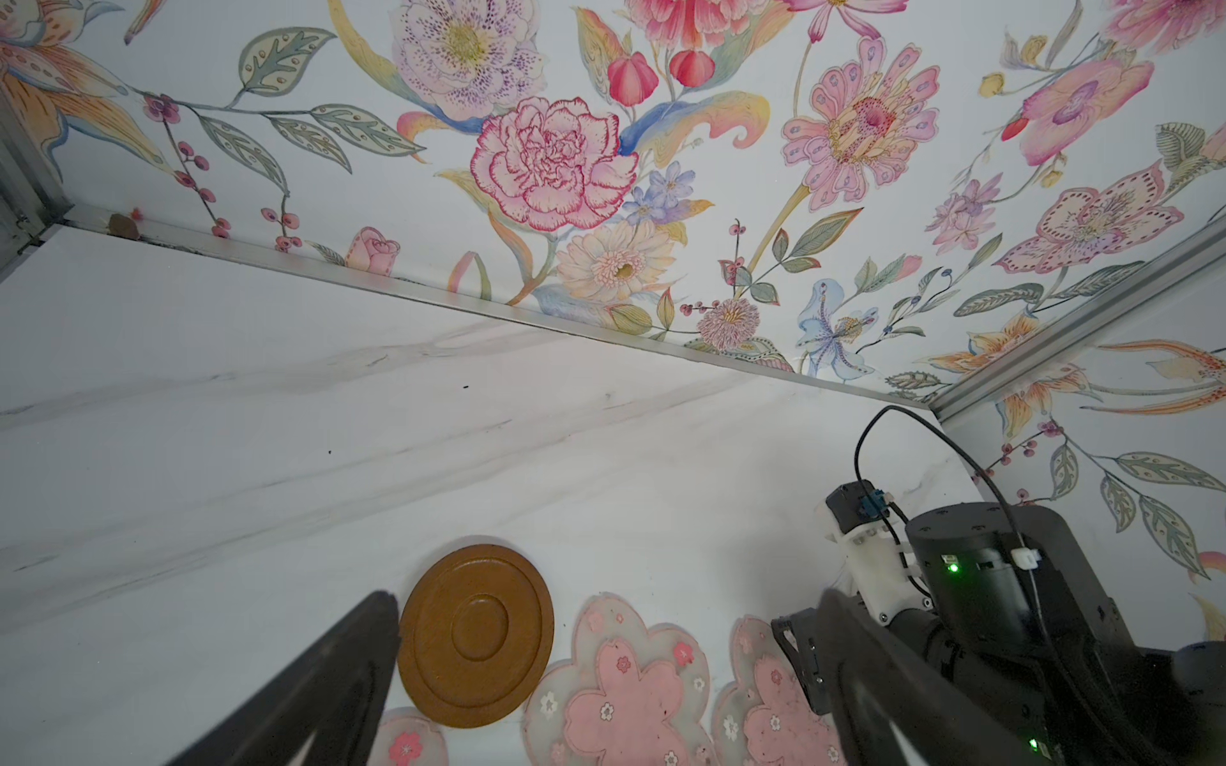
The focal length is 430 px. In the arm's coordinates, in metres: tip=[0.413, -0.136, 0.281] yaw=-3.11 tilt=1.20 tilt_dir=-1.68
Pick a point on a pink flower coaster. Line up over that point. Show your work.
Pink flower coaster: pixel (619, 703)
Going straight down, the gripper lands at: (462, 717)
Error right in the picture ≈ 0.114 m
Error up in the picture ≈ 0.010 m
Picture right, in the arm's axes = (cos(yaw), sin(yaw)) = (cos(-3.11), sin(-3.11)) = (-1.000, -0.032)
Picture up, in the arm's axes = (-sin(yaw), cos(yaw)) = (0.032, -1.000)
Move = error right * picture right + error up * picture up = 0.114 * (-1.000, -0.032) + 0.010 * (0.032, -1.000) = (-0.114, -0.014) m
Target = tip + move = (0.413, -0.136) + (-0.114, -0.014) = (0.299, -0.150) m
Distance to move = sqrt((-0.114)^2 + (-0.014)^2) = 0.115 m
Lined up already (within 0.02 m)? 0.115 >= 0.02, so no
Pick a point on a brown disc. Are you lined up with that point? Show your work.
Brown disc: pixel (479, 610)
Going straight down, the gripper lands at: (462, 717)
Error right in the picture ≈ 0.000 m
Error up in the picture ≈ 0.060 m
Picture right, in the arm's axes = (cos(yaw), sin(yaw)) = (cos(-3.11), sin(-3.11)) = (-1.000, -0.032)
Picture up, in the arm's axes = (-sin(yaw), cos(yaw)) = (0.032, -1.000)
Move = error right * picture right + error up * picture up = 0.000 * (-1.000, -0.032) + 0.060 * (0.032, -1.000) = (0.002, -0.060) m
Target = tip + move = (0.413, -0.136) + (0.002, -0.060) = (0.415, -0.196) m
Distance to move = sqrt(0.002^2 + (-0.060)^2) = 0.060 m
Lined up (within 0.02 m)? 0.060 >= 0.02, so no
